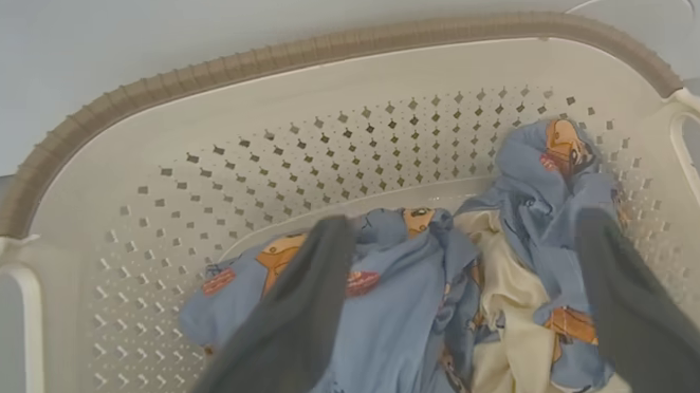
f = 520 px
1. Depth estimate for the basket seen at [311, 124], please. Answer in a sentence.
Its depth is about 27.7 cm.
2. Compute the depth of the spot at [366, 27] in camera coordinates. Answer in a sentence.
The spot at [366, 27] sits about 24.6 cm away.
3. Does the spot at [554, 63] lie beyond 50 cm of the camera? (yes/no)
No.
4. How far does the spot at [44, 352] lie from the point of view of this shot? Tell me briefly.
Close to 22.7 cm.
